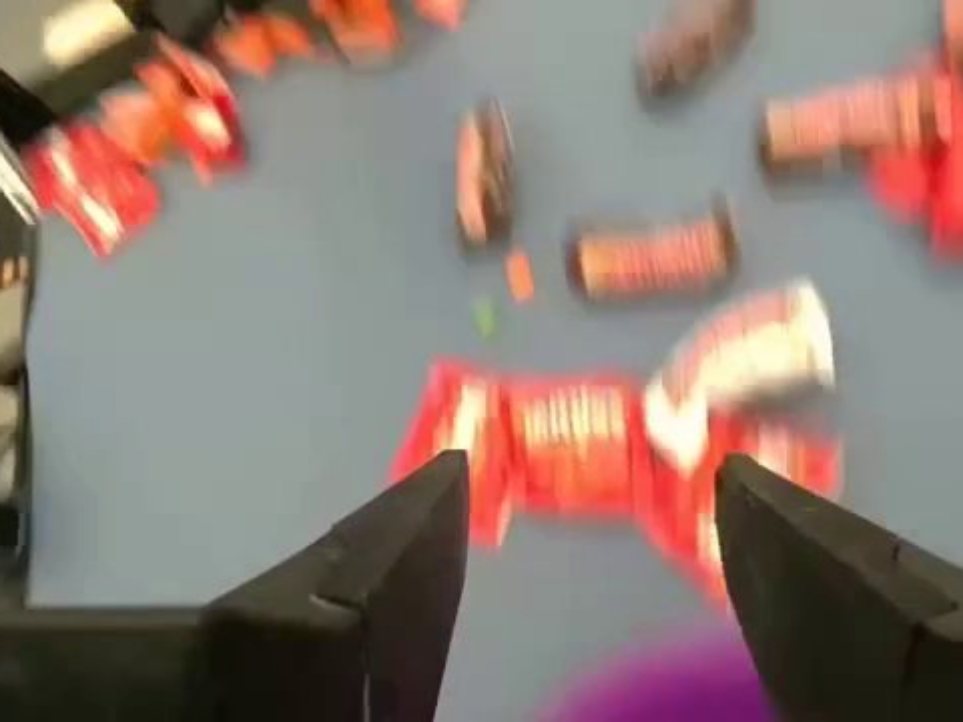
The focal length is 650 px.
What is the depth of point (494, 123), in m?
0.423
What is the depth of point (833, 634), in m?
0.072
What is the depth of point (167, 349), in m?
0.463
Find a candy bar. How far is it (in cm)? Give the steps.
Pixel: (755, 353)
Edges: (646, 426), (824, 318)
Apparent size = √((824 − 646)² + (426 − 318)²) = 208 px
Real size ≈ 9.8 cm
Distance from the camera = focal length × real size / apparent size = 650 × 9.8 / 208 = 30.6 cm
